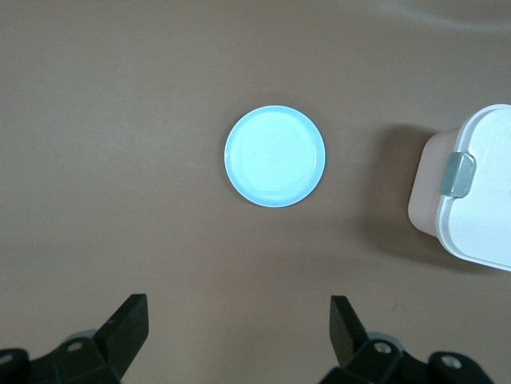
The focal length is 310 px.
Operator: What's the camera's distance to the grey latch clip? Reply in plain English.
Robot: From the viewpoint of this photo, the grey latch clip is 44.9cm away.
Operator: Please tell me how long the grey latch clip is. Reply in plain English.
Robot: Lengthwise, the grey latch clip comes in at around 6.8cm.
